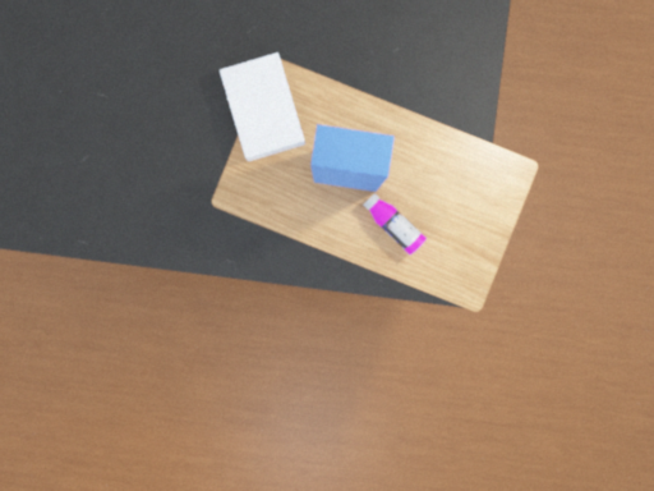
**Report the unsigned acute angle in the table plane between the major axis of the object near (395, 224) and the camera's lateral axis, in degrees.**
44

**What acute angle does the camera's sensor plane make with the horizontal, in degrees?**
1

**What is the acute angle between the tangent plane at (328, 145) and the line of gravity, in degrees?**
90

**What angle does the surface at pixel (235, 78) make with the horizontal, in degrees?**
0

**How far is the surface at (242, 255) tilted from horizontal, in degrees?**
0

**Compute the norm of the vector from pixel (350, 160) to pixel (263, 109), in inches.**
10

